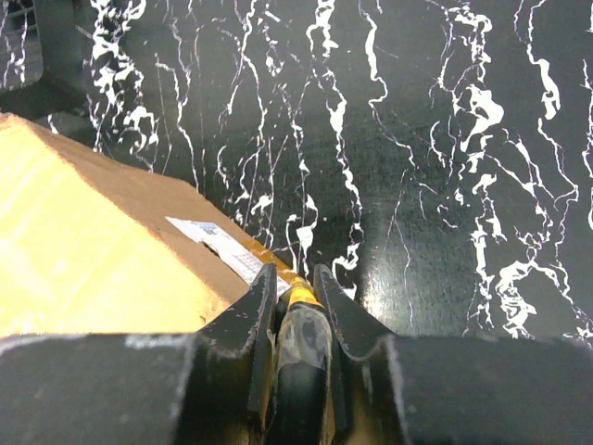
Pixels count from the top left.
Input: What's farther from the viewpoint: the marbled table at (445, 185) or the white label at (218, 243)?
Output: the marbled table
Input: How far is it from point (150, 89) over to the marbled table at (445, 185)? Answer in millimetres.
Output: 288 millimetres
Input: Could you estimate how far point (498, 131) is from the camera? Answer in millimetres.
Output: 305 millimetres
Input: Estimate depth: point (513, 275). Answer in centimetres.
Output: 29.4 centimetres
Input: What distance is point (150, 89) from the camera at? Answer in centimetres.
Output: 34.9 centimetres
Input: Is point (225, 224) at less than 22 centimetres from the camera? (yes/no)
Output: no
